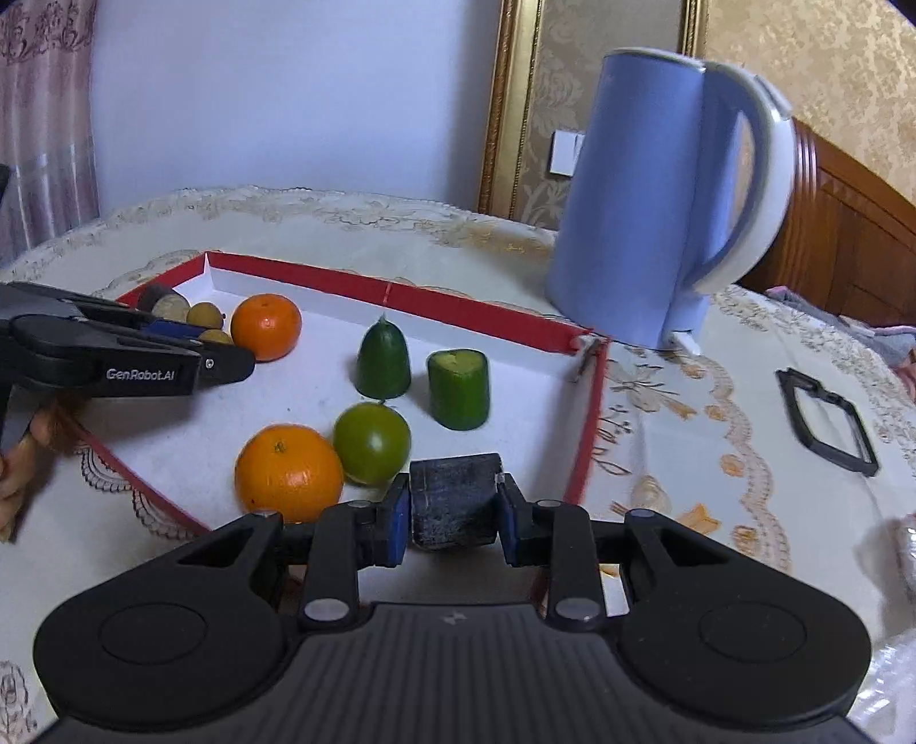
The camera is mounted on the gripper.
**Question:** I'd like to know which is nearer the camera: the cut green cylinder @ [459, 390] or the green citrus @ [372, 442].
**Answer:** green citrus

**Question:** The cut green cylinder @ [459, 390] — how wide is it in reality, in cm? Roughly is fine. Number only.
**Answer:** 3

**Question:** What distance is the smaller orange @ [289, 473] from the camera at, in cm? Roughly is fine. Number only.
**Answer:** 14

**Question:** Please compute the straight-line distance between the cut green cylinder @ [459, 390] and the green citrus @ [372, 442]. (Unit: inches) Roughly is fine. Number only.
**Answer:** 2

